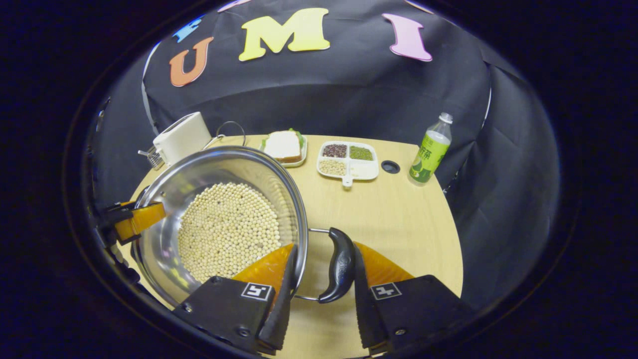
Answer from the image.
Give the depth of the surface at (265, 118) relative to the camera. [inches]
approx. 23.6 inches
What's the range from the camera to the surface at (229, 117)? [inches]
approx. 23.2 inches
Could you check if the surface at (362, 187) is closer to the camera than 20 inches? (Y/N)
Y
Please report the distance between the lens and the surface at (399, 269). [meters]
approx. 0.085 meters
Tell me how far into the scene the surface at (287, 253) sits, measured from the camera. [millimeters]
approx. 121 millimeters
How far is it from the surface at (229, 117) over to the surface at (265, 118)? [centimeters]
approx. 19.0 centimeters
